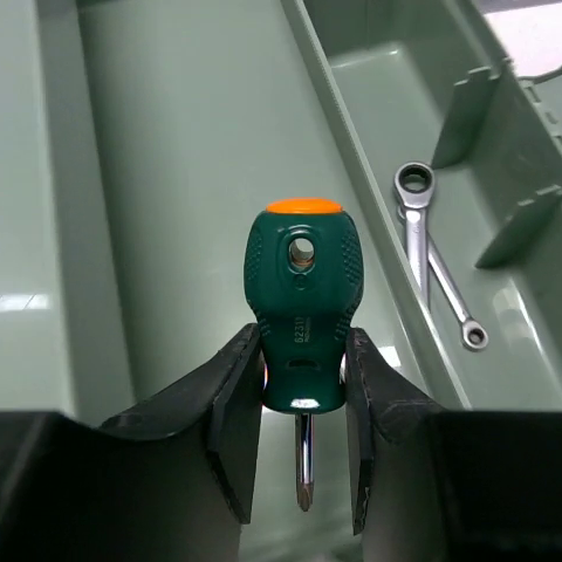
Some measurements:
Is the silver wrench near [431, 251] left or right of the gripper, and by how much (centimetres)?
right by 9.4
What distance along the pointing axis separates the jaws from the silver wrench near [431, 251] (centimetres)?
18.0
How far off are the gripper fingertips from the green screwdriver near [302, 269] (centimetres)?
3.7
